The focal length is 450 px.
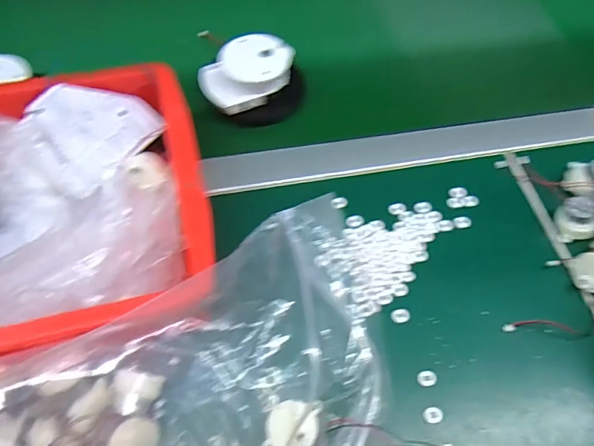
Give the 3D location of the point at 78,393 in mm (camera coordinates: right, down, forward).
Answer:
(-141, 110, 290)

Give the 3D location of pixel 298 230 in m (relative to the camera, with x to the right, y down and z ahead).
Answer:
(0.001, 0.005, 0.286)

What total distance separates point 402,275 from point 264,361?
17.7cm

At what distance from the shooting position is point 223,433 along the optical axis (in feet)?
0.992

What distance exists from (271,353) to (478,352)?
0.192 meters

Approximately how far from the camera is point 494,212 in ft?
1.335

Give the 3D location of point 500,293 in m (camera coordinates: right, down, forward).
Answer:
(0.167, 0.058, 0.370)

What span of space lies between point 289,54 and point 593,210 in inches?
11.80

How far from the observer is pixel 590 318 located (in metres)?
0.361

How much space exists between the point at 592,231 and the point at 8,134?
0.471 metres

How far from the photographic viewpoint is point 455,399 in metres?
0.325

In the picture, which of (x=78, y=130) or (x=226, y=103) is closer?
(x=78, y=130)

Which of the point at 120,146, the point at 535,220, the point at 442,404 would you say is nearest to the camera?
the point at 442,404

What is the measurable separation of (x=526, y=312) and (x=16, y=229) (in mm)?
386

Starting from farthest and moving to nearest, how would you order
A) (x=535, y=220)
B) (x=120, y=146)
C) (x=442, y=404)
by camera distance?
(x=535, y=220) → (x=120, y=146) → (x=442, y=404)

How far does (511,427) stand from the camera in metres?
0.317

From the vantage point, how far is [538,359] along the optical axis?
34.3 cm

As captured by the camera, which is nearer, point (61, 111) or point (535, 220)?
point (61, 111)

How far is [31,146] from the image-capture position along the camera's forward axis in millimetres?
332

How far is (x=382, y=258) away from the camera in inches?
14.73

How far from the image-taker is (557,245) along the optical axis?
1.297 feet

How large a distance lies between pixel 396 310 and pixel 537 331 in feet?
0.367

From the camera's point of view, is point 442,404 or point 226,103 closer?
point 442,404
